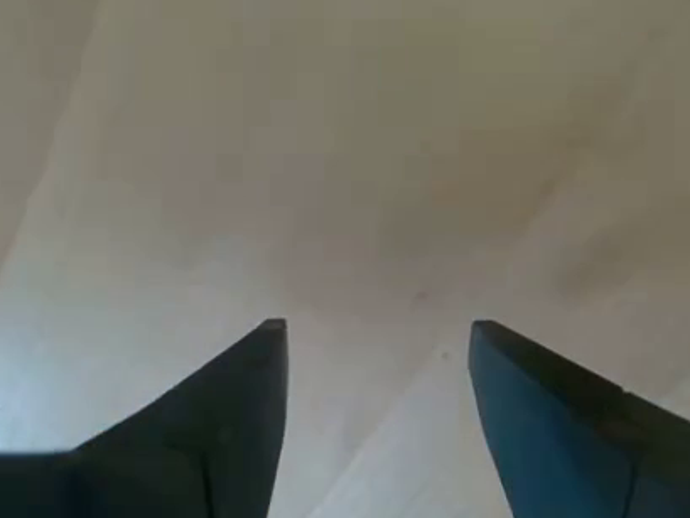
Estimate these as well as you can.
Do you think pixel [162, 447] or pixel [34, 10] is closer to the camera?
Pixel [162, 447].
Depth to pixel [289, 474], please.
Approximately 0.127 m.
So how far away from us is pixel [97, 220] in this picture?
Approximately 0.114 m.
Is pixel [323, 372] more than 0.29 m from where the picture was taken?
No.
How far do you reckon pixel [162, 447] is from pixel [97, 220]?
Approximately 0.069 m.
